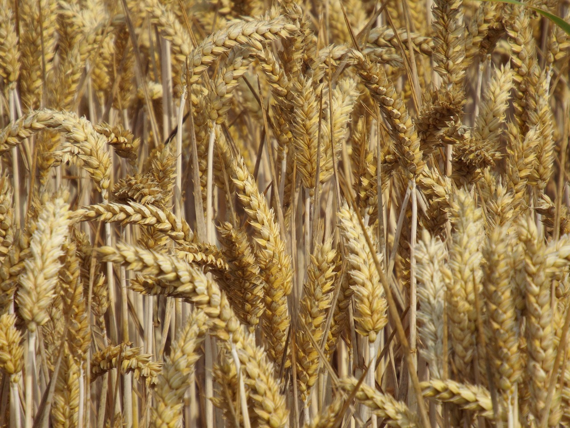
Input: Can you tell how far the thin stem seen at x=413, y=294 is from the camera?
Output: about 0.453 m
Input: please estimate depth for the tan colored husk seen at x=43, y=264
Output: about 0.380 m
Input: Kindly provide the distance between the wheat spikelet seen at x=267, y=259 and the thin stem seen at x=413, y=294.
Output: about 0.091 m
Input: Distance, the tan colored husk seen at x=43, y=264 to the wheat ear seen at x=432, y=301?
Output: about 0.199 m
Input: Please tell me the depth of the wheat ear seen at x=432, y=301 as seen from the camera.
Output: about 0.388 m
